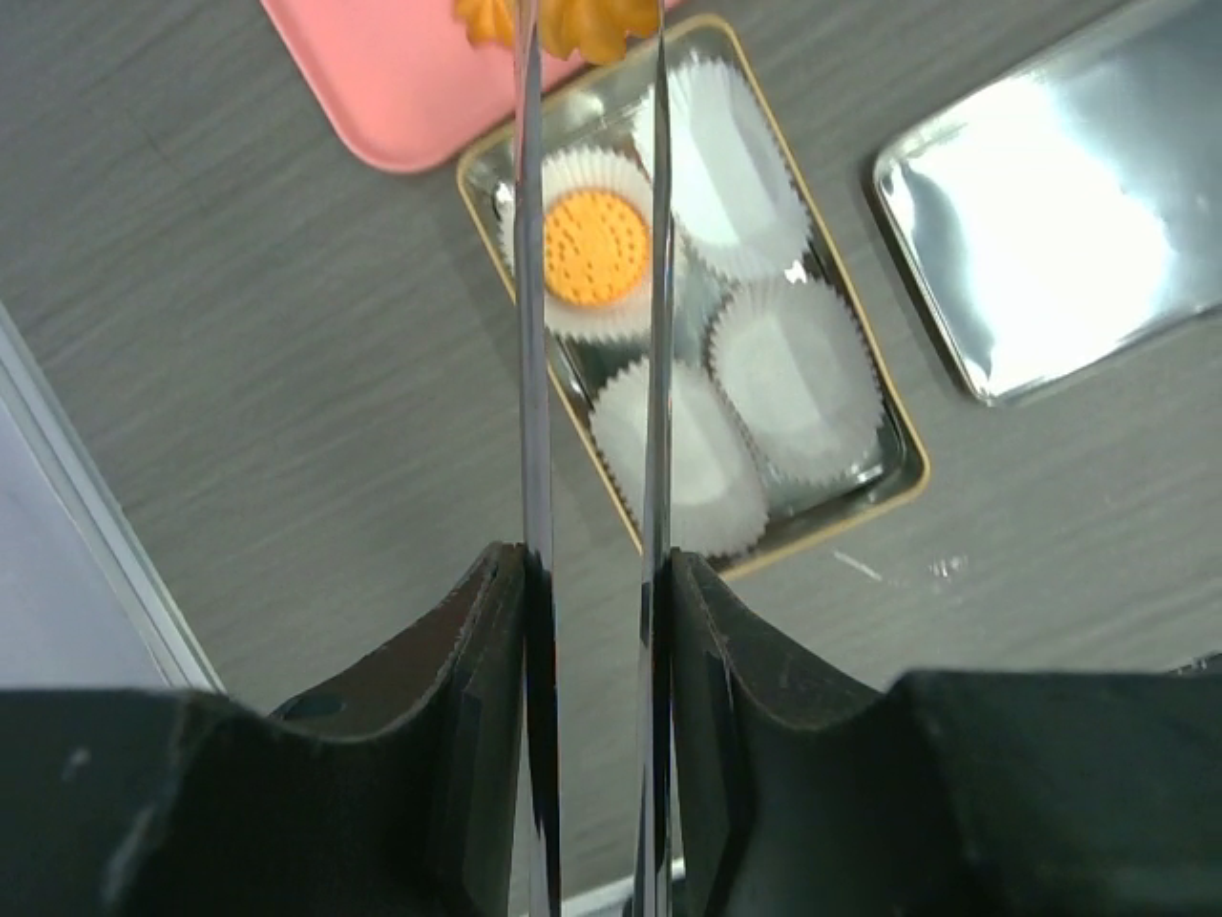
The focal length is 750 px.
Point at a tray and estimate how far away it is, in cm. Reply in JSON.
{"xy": [1054, 201], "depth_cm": 30.1}
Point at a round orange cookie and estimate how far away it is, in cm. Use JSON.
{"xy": [596, 237], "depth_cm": 31.3}
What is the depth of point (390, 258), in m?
0.340
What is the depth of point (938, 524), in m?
0.329
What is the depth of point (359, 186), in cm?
33.7
